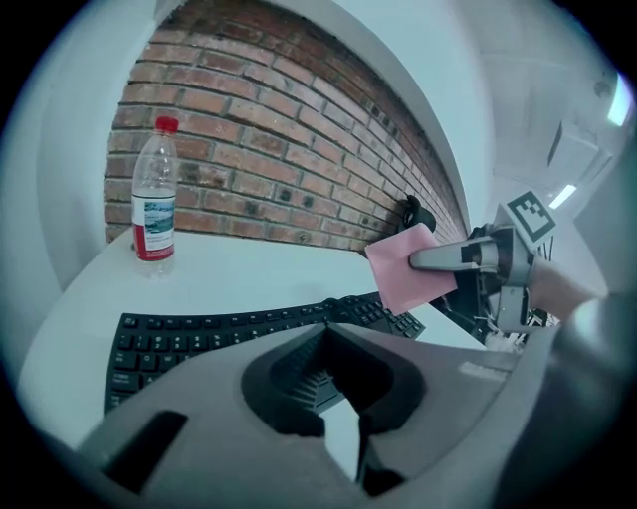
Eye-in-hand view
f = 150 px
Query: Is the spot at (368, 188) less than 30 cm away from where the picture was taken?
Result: No.
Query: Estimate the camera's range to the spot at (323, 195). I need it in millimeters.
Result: 482 mm.
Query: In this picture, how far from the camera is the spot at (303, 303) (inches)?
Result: 10.0 in.
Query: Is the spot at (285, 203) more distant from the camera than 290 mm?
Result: Yes.
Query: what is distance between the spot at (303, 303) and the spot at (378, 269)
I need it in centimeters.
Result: 14.0 cm.
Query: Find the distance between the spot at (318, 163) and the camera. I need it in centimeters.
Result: 42.1 cm.
